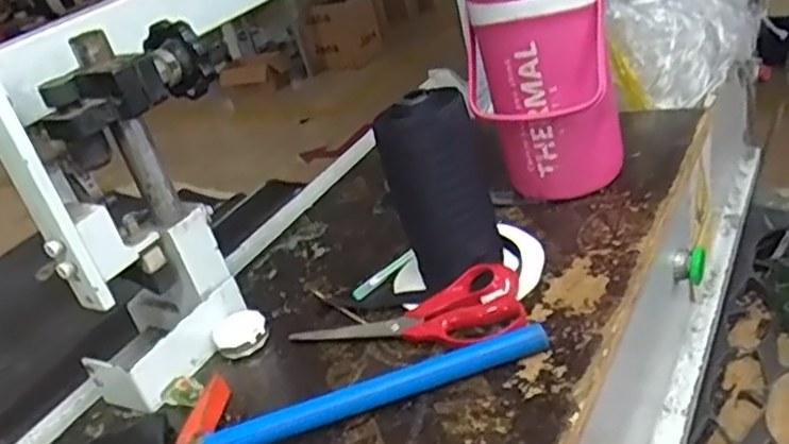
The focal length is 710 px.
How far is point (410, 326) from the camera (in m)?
0.578
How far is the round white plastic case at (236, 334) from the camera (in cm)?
62.9
